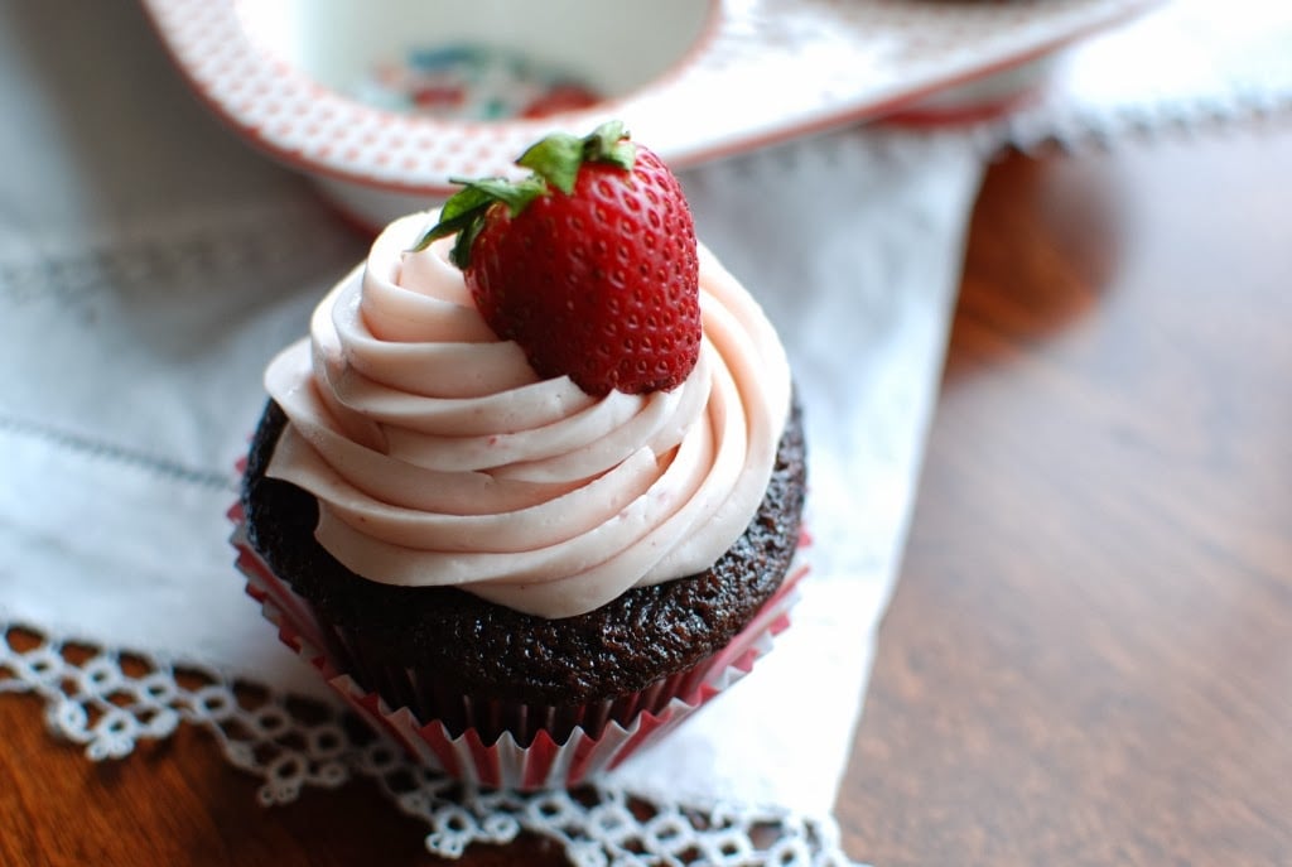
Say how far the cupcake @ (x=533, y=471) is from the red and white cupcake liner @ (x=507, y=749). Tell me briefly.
Close to 3.8 cm.
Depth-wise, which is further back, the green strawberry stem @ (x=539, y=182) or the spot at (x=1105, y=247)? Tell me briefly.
It would be the spot at (x=1105, y=247).
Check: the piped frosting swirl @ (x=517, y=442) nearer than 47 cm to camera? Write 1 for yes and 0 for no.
1
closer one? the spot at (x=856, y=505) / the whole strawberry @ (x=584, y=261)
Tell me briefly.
That would be the whole strawberry @ (x=584, y=261).
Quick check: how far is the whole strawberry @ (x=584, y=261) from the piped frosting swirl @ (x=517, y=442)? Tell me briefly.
2.5 cm or so.
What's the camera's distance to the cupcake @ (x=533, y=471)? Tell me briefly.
About 23.4 cm.
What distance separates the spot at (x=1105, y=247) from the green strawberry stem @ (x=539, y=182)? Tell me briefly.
About 15.4 cm.
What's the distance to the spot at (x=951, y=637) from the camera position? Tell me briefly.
About 28.3 cm.
